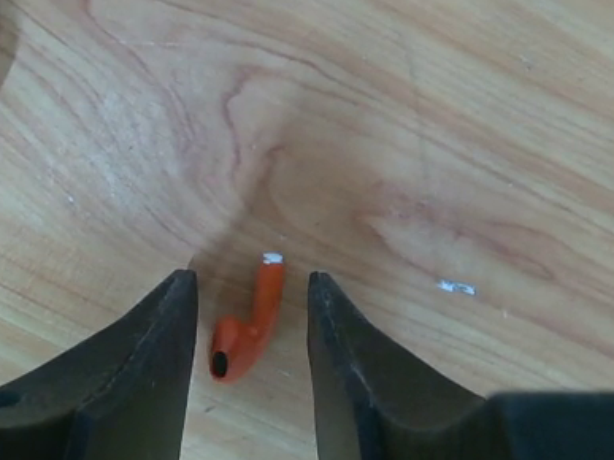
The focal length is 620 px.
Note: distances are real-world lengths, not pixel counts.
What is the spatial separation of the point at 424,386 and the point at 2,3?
125 mm

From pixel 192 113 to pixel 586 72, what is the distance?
0.296ft

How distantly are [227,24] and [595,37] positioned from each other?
0.08m

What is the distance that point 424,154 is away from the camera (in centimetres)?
14.5

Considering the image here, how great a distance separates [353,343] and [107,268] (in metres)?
0.08

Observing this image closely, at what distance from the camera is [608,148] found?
0.474 feet

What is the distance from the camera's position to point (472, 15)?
0.451 feet

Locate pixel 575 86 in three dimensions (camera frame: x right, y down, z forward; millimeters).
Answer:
(61, -33, 141)

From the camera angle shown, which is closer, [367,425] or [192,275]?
[367,425]

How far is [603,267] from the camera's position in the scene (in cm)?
15.1

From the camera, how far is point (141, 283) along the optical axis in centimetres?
15.3

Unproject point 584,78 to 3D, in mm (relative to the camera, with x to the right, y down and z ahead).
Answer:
(63, -34, 141)

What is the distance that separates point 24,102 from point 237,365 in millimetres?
81

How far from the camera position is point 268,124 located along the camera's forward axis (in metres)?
0.14

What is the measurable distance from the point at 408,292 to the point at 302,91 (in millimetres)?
55

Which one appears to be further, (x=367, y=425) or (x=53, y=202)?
(x=53, y=202)

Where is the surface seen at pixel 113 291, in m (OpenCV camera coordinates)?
(-0.049, 0.015, 0.153)

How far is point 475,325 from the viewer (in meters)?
0.15

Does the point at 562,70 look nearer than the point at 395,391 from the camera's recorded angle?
No

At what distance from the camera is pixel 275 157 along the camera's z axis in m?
0.14

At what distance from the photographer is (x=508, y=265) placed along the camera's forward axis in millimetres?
151
